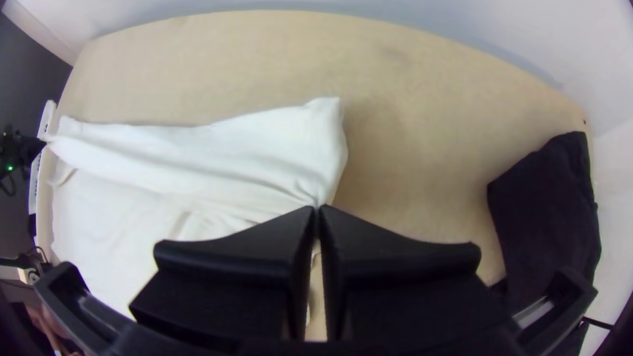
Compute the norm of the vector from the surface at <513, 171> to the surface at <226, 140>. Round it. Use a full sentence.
The surface at <226, 140> lies at a distance from the surface at <513, 171> of about 9 in.
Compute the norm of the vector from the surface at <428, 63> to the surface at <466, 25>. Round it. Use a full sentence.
The surface at <466, 25> lies at a distance from the surface at <428, 63> of about 5 in.
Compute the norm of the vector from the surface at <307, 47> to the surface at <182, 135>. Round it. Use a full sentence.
The surface at <182, 135> lies at a distance from the surface at <307, 47> of about 6 in.
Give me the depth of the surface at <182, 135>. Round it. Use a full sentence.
In camera coordinates, the surface at <182, 135> has a depth of 8 in.
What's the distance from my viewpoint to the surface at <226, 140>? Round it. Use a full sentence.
The depth of the surface at <226, 140> is 7 in.
